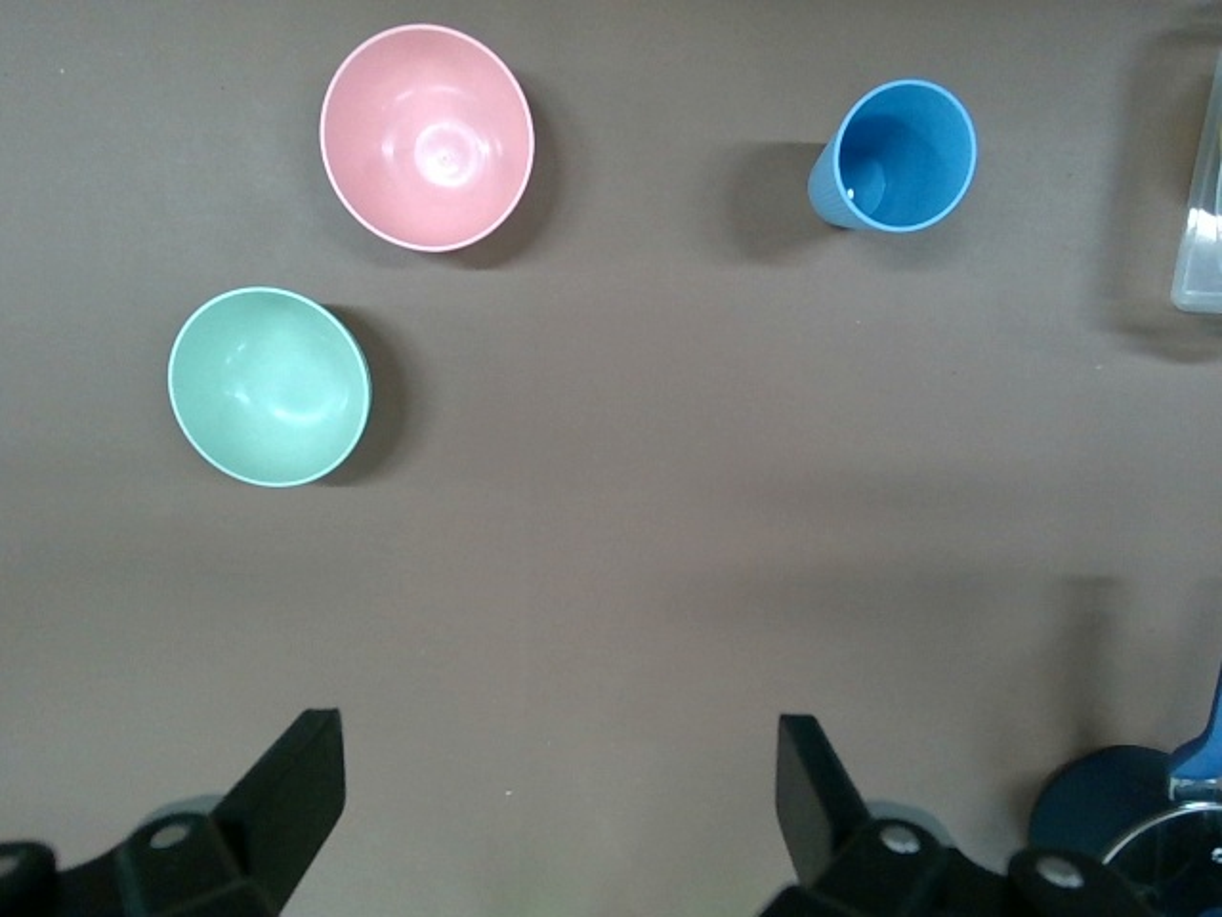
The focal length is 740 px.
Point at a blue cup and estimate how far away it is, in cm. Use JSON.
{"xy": [898, 167], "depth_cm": 50.1}
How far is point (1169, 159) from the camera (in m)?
0.523
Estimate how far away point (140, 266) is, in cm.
52.9
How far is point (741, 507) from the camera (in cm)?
57.3
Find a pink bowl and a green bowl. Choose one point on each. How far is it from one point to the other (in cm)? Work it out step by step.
Pink bowl: at (426, 132), depth ~ 50.5 cm
Green bowl: at (270, 377), depth ~ 53.7 cm
Gap in the image plane ~ 20.5 cm
Depth gap = 53.7 - 50.5 = 3.2 cm
Straight-line distance = sqrt(gap in the image plane**2 + depth gap**2) = sqrt(20.5**2 + 3.2**2) = 20.7 cm
